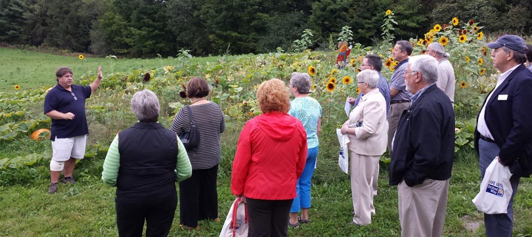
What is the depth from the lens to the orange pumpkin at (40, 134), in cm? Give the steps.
Opposite edges: (30, 136), (50, 131)
Actual span across the line of sight ≈ 37.6 cm
Apparent span = √((50 - 30)² + (136 - 131)²) = 21 px
Focal length ≈ 410 px
Depth = focal length · actual span / apparent span = 410 · 37.6 / 21 = 734.1 cm
